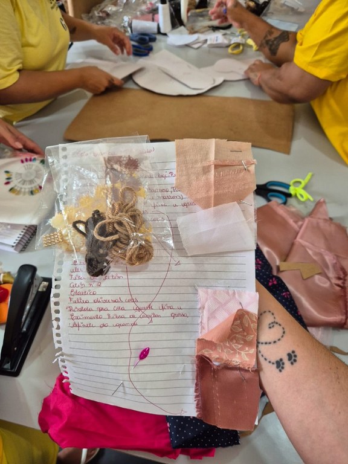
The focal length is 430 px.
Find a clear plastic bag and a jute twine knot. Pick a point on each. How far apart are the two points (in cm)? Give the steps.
Clear plastic bag: pixel (105, 205), depth ≈ 47.7 cm
Jute twine knot: pixel (125, 230), depth ≈ 45.9 cm
Offset in the image plane ≈ 3.7 cm
Depth offset = 47.7 − 45.9 = 1.8 cm
Distance = √(offset in the image plane² + depth offset²) = √(3.7² + 1.8²) = 4.1 cm
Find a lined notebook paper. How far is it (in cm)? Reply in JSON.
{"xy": [141, 314], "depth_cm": 46.0}
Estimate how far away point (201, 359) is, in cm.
46.0
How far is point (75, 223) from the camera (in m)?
0.47
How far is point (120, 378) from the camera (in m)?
0.45
